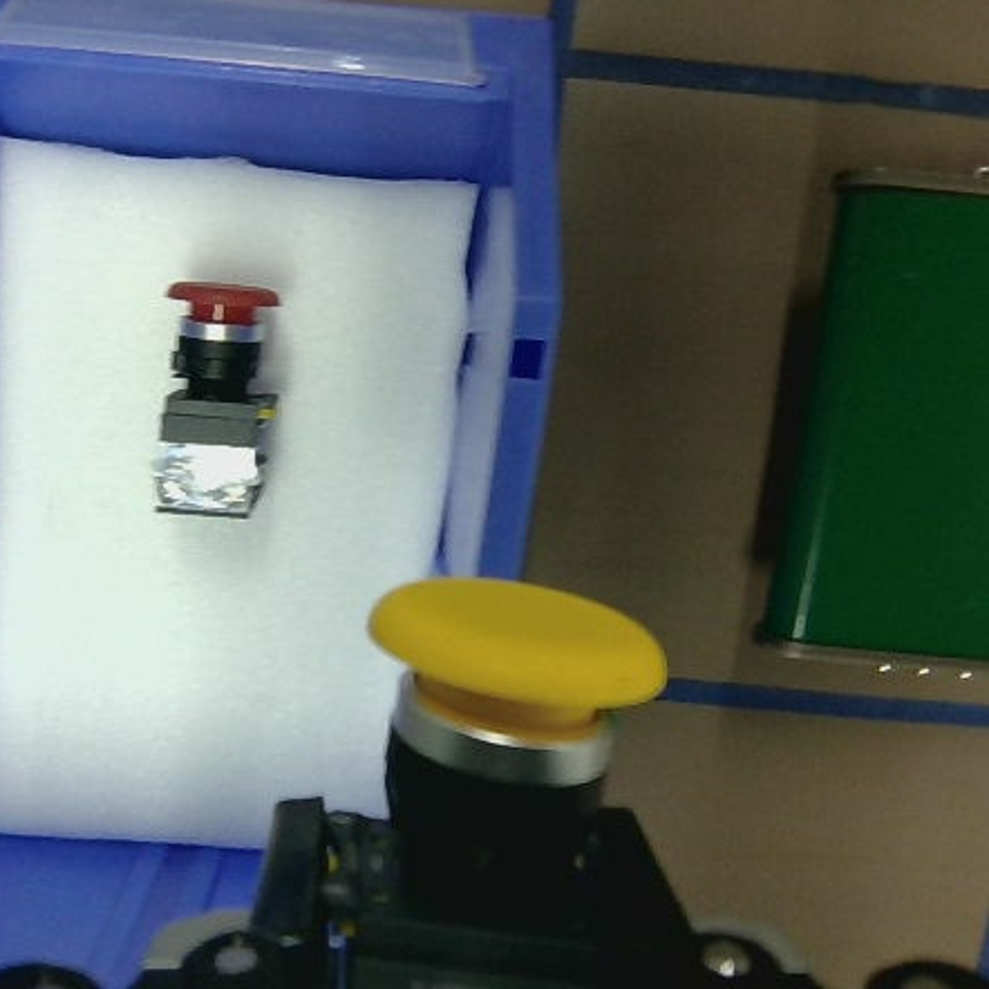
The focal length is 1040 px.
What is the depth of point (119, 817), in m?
0.402
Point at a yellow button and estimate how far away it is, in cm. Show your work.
Location: (520, 643)
Edges: (373, 615), (665, 668)
Apparent span = √((665 - 373)² + (668 - 615)²) = 297 px
Actual span ≈ 4.3 cm
Distance = focal length × actual span / apparent span = 1040 × 4.3 / 297 = 15.1 cm
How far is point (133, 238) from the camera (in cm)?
37.0
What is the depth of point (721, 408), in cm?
40.8
